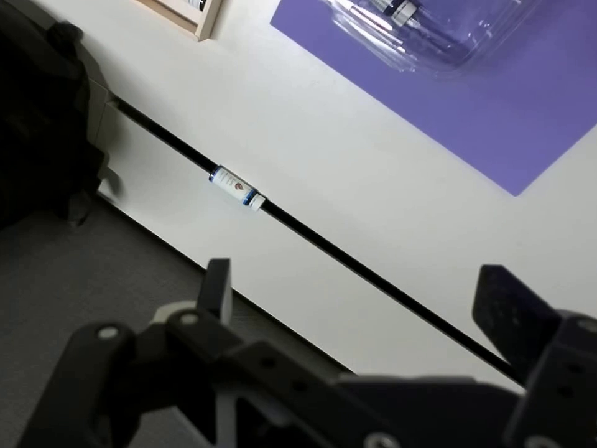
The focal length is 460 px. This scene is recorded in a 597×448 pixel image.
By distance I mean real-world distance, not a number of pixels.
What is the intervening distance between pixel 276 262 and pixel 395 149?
0.241 metres

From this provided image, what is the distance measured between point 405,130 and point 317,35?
141 millimetres

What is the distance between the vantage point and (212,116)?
1.899 ft

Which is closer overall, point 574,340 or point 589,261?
point 574,340

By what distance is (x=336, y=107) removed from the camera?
524mm

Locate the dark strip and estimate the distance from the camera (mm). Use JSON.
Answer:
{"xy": [368, 273], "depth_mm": 629}

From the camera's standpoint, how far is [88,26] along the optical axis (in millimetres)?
572

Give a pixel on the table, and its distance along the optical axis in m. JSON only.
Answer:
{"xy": [329, 143], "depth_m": 0.548}

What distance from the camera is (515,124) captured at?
0.475 metres

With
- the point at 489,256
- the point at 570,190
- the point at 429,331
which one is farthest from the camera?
the point at 429,331

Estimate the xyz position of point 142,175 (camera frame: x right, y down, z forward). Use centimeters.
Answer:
(-23.2, -7.2, 66.4)

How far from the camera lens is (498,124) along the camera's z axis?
0.479m

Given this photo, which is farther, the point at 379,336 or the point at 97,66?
the point at 379,336

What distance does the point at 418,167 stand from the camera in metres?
0.529

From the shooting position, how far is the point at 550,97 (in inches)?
17.85

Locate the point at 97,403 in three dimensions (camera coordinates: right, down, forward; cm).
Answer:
(-3.8, 3.4, 8.3)

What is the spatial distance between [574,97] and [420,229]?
0.674 feet

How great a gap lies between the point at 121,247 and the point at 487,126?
532 millimetres

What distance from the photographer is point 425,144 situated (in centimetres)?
51.4
